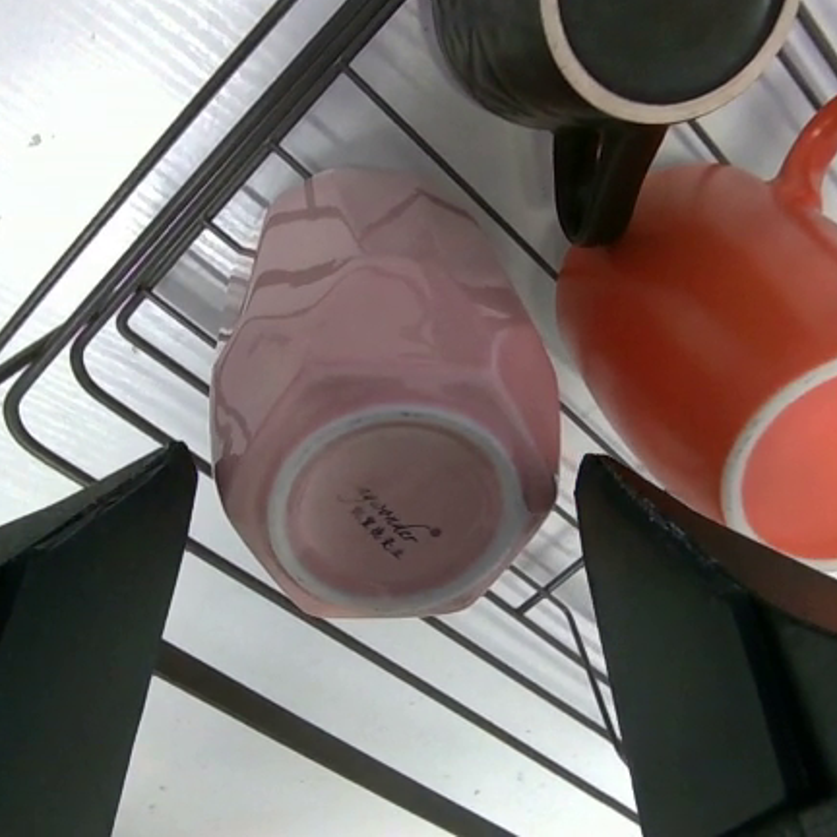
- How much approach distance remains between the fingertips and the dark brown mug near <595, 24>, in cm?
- Approximately 5.3 centimeters.
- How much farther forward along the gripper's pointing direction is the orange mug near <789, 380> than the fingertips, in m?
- About 0.013 meters, forward only.
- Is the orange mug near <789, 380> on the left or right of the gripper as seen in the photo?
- Right.
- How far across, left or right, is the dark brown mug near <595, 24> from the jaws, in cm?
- From here, 3.8 centimeters to the right.
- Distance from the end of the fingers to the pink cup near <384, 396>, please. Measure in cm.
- Estimated at 2.5 centimeters.
